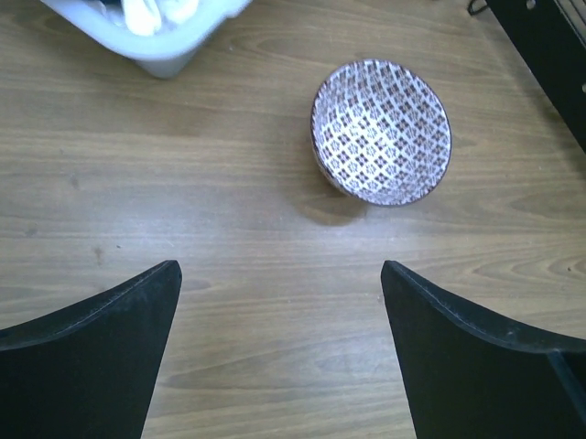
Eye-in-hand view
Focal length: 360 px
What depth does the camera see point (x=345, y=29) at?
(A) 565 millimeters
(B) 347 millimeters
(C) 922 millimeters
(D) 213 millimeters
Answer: (B) 347 millimeters
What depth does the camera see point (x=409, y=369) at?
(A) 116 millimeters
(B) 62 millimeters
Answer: (A) 116 millimeters
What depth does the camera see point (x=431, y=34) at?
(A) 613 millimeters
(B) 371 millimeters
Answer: (B) 371 millimeters
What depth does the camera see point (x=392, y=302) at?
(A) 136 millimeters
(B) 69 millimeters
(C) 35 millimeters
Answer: (A) 136 millimeters
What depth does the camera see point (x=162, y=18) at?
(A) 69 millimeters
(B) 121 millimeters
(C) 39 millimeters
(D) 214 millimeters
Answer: (D) 214 millimeters
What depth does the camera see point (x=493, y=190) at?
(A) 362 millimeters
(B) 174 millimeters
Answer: (A) 362 millimeters
